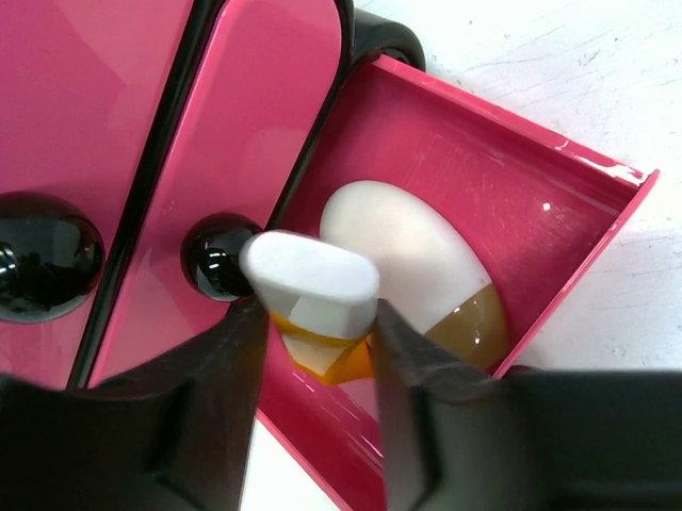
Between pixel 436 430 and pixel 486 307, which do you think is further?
pixel 486 307

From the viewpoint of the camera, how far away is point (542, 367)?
0.17 metres

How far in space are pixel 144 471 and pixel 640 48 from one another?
0.651 feet

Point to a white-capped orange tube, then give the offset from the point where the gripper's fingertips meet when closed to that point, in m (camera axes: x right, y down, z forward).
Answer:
[309, 279], offset (-0.001, -0.011, -0.035)

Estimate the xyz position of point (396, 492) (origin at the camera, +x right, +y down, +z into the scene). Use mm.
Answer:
(14, 50, 89)

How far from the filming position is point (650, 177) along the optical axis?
11.7 cm

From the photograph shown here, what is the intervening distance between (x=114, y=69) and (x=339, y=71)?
0.254 feet

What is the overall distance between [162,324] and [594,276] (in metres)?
0.17

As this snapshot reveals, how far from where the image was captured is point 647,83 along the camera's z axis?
15.0 centimetres

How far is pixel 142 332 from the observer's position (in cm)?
15.2

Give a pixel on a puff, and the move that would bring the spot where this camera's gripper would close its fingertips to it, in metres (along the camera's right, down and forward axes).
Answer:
(403, 253), offset (0.033, -0.019, 0.018)

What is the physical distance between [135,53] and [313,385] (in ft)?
0.58

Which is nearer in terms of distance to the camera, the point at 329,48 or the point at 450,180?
the point at 329,48

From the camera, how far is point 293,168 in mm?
162

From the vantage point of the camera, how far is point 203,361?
0.286 feet

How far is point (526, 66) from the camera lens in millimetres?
174

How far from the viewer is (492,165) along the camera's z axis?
0.17m

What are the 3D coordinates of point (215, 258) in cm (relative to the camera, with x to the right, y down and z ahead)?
(-3.8, 0.0, 13.5)

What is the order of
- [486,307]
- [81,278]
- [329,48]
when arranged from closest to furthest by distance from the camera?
[81,278] → [329,48] → [486,307]

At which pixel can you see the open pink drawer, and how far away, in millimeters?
[512,160], 166 millimeters
